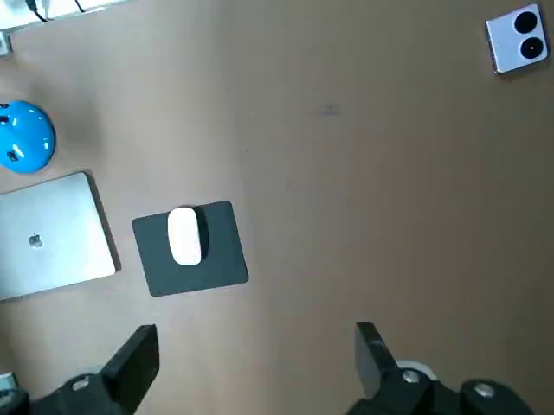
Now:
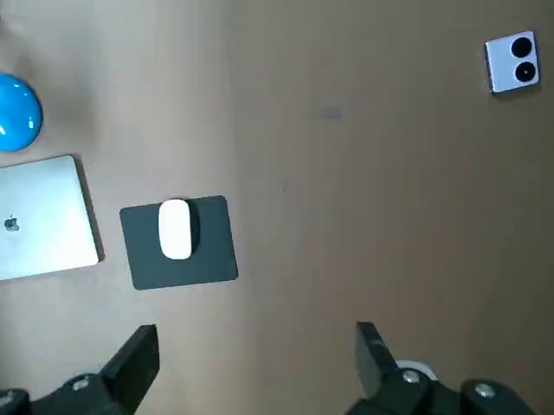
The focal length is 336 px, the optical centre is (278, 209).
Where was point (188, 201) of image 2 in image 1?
[195, 207]
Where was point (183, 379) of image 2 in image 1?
[203, 382]
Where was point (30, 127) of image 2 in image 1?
[46, 148]
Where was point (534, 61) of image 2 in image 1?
[541, 36]
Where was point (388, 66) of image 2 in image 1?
[383, 57]
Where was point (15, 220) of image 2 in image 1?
[38, 236]
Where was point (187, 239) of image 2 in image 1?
[196, 245]
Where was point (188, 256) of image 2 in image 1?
[198, 261]
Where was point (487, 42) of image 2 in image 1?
[488, 21]
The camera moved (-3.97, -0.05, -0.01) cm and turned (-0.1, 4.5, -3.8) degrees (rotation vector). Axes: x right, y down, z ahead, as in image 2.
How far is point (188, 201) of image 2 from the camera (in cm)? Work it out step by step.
Match in image 1: (195, 207)
Lens distortion: small
Corrected for the turn = (195, 207) rotated by (0.1, -4.5, 3.8) degrees = (167, 200)
Shift in x = 167 - 188 = -21 px
Pixels from centre = 167 - 278 = -111 px
Depth = (focal length * move right - pixels from centre * move ahead) / shift = (336 * (-3.97) - (-111) * (-0.01)) / (-21) = (-1333.92 - 1.11) / (-21) = -1335.03 / (-21) = 63.6 cm
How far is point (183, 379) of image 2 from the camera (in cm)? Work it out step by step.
Match in image 1: (203, 382)
Lens distortion: small
Corrected for the turn = (203, 382) rotated by (0.1, -4.5, 3.8) degrees = (163, 379)
Shift in x = 163 - 183 = -20 px
Pixels from centre = 163 - 278 = -115 px
Depth = (focal length * move right - pixels from centre * move ahead) / shift = (336 * (-3.97) - (-115) * (-0.01)) / (-20) = (-1333.92 - 1.15) / (-20) = -1335.07 / (-20) = 66.8 cm
